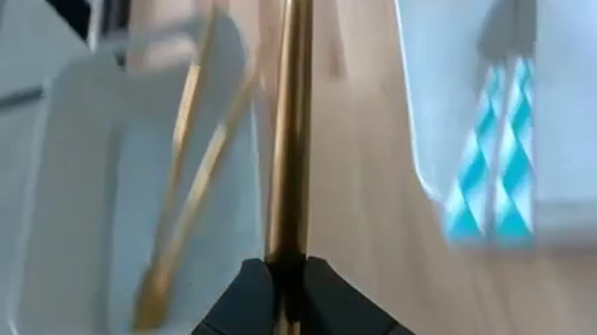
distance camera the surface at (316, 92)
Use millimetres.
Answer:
approx. 357 millimetres
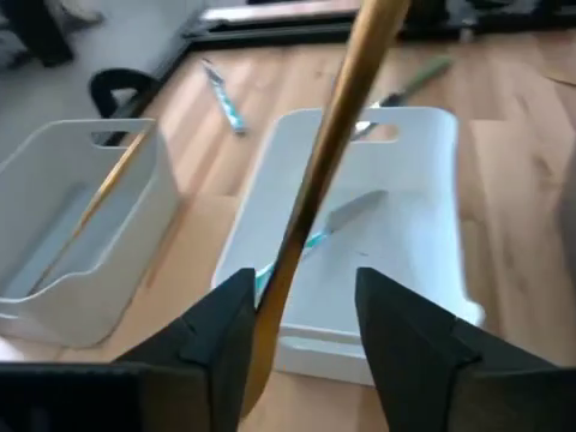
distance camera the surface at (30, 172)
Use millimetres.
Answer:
approx. 361 millimetres
